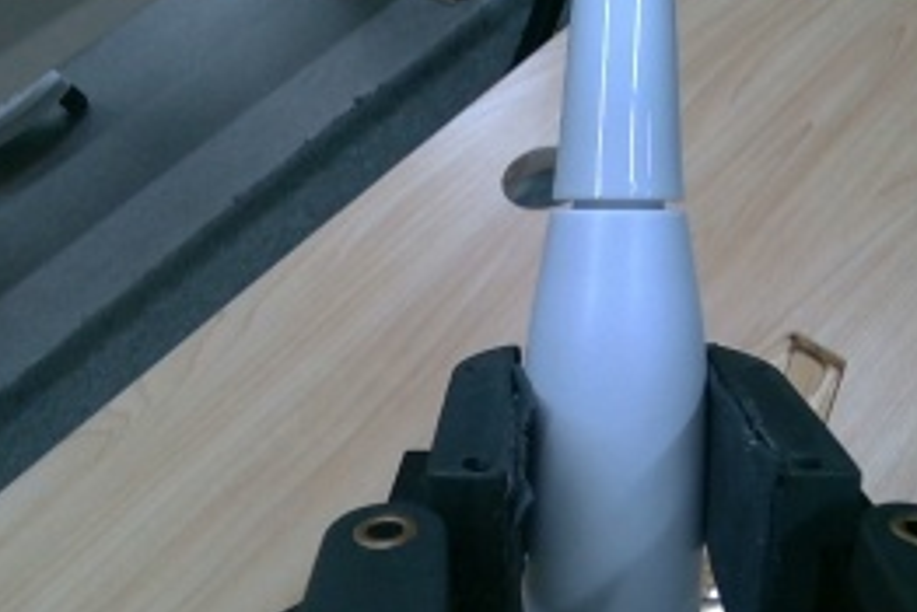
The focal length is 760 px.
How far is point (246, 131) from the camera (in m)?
1.492
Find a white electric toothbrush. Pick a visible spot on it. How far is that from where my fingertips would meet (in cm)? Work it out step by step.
Where the fingertips would meet: at (597, 417), depth ~ 11.4 cm
White electric toothbrush: at (617, 361), depth ~ 9.1 cm
Ahead = object depth - fingertip depth = 9.1 - 11.4 = -2.3 cm
Right of the fingertips ~ 0.1 cm
Down from the fingertips ~ -0.8 cm
Distance = sqrt(ahead**2 + right**2 + down**2) = sqrt((-2.3)**2 + 0.1**2 + (-0.8)**2) = 2.4 cm
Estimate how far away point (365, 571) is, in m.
0.065
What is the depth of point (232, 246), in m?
1.335
